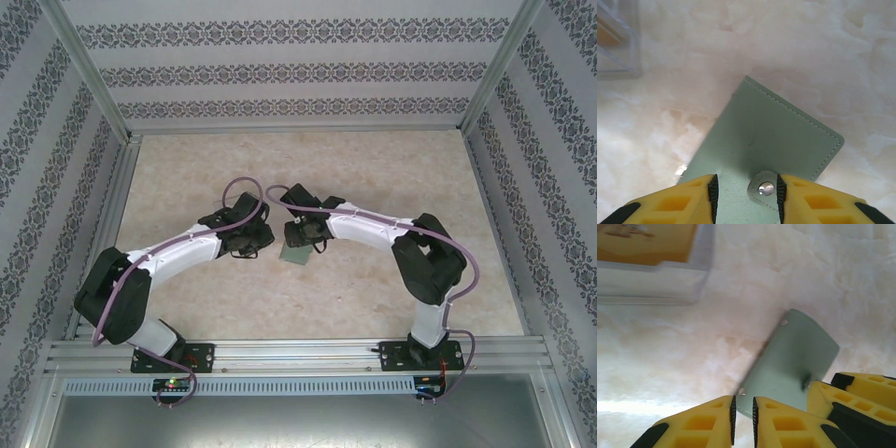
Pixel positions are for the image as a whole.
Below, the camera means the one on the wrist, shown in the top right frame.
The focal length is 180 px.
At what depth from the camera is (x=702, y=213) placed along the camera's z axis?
0.069 m

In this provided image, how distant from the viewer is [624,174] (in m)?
0.156

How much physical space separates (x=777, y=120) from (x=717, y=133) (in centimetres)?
4.1

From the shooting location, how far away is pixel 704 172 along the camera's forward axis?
0.418 ft

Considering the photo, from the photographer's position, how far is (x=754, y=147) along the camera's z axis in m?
0.121

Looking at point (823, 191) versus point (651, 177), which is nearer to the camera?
point (823, 191)

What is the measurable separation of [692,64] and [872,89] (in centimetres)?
12.7

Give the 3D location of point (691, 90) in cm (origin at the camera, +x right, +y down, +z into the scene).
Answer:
(-4.2, -1.8, 14.0)

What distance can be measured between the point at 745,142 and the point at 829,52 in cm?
8.2

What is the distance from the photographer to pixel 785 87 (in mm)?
129

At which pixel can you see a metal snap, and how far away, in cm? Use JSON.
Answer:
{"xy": [766, 188], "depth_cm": 11.9}

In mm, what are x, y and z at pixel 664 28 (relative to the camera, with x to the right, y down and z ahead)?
(-62, -66, 139)

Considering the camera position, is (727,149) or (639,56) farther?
(639,56)

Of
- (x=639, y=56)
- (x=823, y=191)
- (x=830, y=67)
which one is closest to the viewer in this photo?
(x=823, y=191)

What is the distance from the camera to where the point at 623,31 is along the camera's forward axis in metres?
0.141

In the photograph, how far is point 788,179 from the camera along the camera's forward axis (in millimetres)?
83

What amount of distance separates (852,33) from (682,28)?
0.392ft

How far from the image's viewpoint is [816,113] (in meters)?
0.127

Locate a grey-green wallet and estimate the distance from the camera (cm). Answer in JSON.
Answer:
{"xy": [770, 135], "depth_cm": 11.9}
